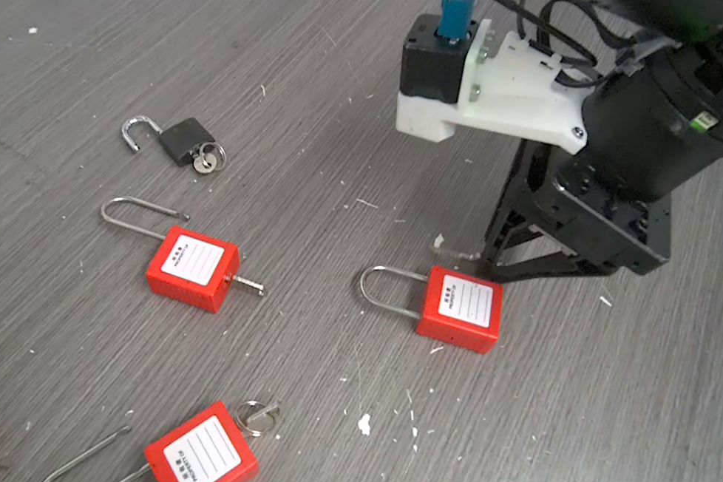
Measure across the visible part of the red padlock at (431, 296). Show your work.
True span ≈ 4.2 cm
Edges: (421, 334), (440, 267)
Span in pixels = sqrt((440 - 421)^2 + (334 - 267)^2) = 70 px
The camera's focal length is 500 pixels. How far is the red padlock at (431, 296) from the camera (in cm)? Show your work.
Distance = focal length * true span / span in pixels = 500 * 4.2 / 70 = 30.0 cm
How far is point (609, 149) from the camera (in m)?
0.23
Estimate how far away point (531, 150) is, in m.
0.26
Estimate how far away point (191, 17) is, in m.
0.46
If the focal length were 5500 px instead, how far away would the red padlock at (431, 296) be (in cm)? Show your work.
Distance = focal length * true span / span in pixels = 5500 * 4.2 / 70 = 330.0 cm
